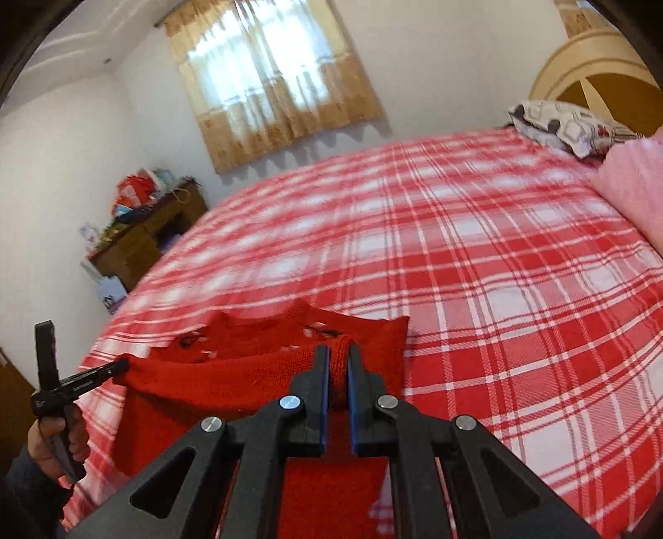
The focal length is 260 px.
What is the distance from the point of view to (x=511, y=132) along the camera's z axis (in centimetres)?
74.1

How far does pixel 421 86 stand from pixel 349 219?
1651 millimetres

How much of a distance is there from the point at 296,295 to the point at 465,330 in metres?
0.237

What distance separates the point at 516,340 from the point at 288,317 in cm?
27.0

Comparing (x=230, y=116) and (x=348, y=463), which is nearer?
(x=348, y=463)

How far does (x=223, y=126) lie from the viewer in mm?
1670

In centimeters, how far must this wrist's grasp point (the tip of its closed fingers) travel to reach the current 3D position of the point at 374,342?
12.6

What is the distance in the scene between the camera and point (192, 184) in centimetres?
199.3

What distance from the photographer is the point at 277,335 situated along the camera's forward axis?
312 millimetres

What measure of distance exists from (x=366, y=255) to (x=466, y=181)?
13.00 inches

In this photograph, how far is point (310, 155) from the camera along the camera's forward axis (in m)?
1.842

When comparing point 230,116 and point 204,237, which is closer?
point 204,237

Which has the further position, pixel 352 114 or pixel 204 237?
pixel 352 114

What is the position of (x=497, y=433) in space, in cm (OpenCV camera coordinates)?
(13.3, 12.0, 14.8)

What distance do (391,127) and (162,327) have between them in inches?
74.26

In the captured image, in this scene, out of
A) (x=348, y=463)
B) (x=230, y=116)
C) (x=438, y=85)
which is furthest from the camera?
(x=230, y=116)

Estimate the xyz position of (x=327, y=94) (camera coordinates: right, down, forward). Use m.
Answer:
(-0.052, -1.380, 1.457)

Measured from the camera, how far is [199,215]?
2.087 m

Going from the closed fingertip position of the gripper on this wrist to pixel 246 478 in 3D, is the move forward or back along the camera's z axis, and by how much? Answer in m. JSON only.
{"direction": "back", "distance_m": 0.083}

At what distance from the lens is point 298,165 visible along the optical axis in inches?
75.25

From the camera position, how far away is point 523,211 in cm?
33.8

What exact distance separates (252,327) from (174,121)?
2.483 meters

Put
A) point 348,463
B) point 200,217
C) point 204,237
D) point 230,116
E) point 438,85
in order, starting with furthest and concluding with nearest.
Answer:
point 200,217 → point 230,116 → point 438,85 → point 204,237 → point 348,463

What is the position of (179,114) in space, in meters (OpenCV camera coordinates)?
(-1.419, -1.573, 1.604)

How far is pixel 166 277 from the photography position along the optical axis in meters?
0.637

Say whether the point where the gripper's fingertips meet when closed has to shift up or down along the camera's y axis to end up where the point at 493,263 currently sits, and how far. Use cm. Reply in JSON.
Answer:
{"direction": "up", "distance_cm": 6.5}

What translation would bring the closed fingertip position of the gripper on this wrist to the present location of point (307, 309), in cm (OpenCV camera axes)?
(-3.5, -0.5, 19.5)
